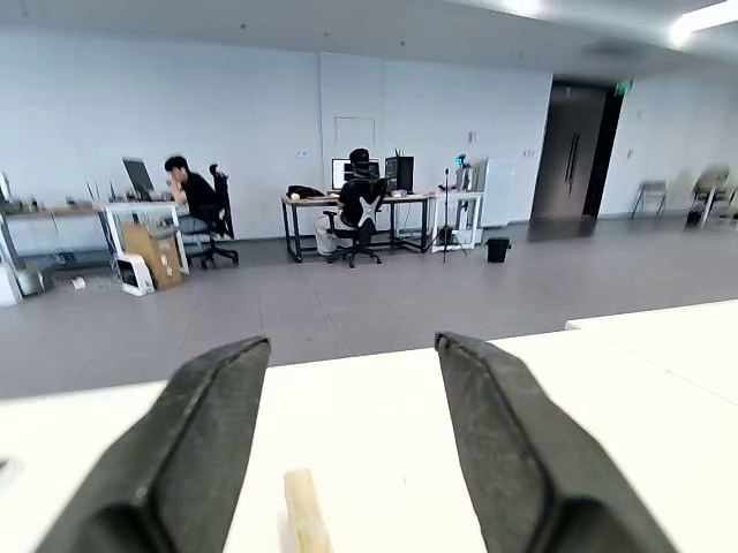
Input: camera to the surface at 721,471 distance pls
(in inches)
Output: 10.1
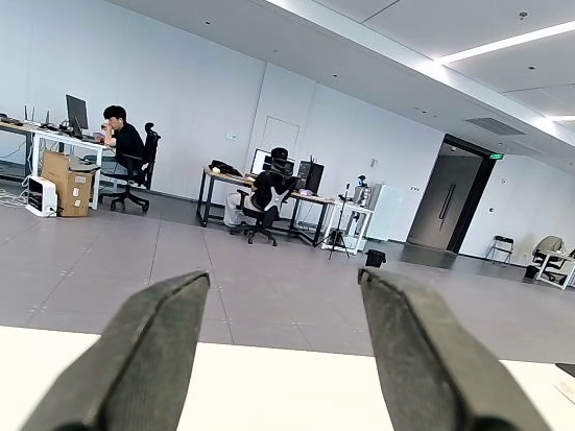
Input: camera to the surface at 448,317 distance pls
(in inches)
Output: 2.5
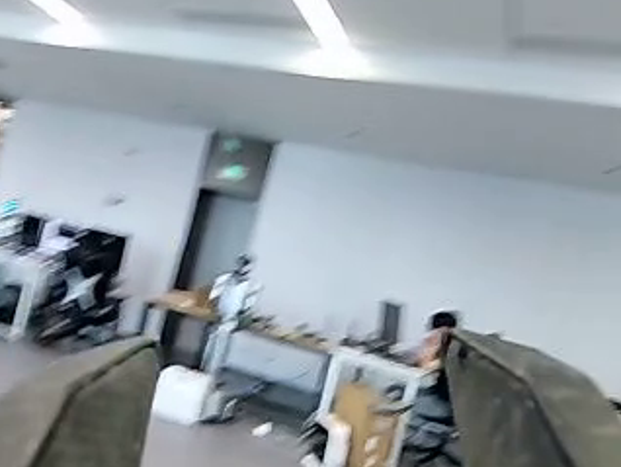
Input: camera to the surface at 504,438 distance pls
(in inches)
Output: 2.9
